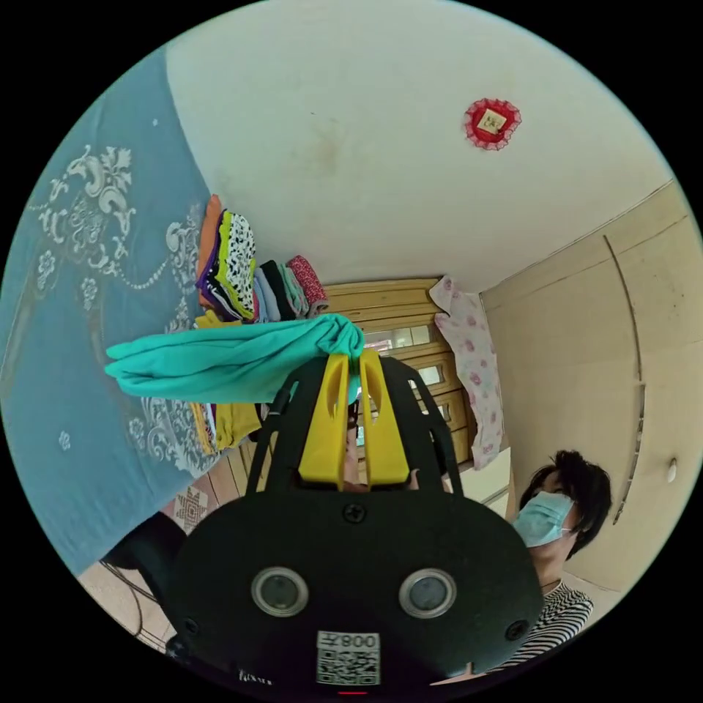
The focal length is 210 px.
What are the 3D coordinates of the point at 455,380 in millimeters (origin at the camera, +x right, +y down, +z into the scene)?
(1568, 339, 3003)

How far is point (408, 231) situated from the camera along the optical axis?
1.93 m

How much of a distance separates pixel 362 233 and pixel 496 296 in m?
3.31

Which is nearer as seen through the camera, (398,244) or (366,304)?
(398,244)

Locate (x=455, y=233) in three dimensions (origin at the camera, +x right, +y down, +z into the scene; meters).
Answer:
(1.179, -1.466, 1.983)

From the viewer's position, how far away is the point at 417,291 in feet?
9.97

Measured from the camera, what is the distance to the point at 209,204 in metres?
0.89

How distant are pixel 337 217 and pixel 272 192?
64.0 centimetres

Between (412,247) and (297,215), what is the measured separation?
144.8cm

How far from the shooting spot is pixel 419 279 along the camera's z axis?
3.11 m

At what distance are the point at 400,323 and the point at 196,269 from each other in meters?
2.57

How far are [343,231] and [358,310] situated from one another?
1.21 metres

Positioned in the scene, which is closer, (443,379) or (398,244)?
(398,244)

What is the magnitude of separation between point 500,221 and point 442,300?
4.936ft

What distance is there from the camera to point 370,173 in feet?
3.79

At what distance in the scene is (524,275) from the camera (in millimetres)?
2877

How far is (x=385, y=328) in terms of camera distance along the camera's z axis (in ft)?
9.52

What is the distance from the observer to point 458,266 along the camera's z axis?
2.79 metres

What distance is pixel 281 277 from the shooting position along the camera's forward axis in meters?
1.86

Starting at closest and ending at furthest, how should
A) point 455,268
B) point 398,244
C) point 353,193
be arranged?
1. point 353,193
2. point 398,244
3. point 455,268

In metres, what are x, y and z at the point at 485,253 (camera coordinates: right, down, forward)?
(1.885, -1.530, 2.407)

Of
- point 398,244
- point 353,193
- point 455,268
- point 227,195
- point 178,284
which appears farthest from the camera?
point 455,268

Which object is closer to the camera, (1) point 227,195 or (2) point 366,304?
(1) point 227,195
